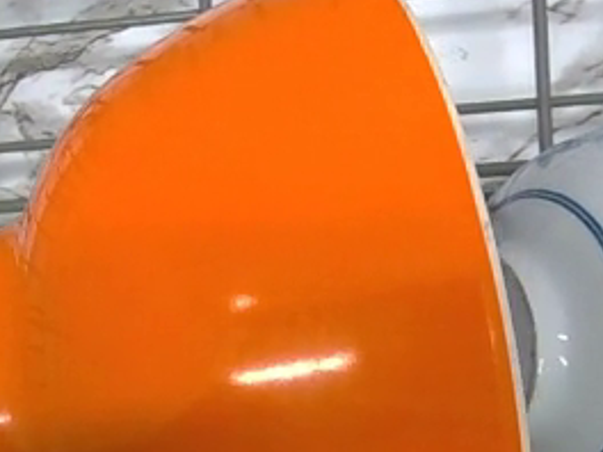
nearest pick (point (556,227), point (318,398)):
Point (318,398).
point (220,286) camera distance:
3.8 inches.
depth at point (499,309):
3.6 inches.
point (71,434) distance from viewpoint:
4.0 inches.
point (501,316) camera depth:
3.6 inches.
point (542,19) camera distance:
13.0 inches.
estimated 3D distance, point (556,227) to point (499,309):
4.8 inches.
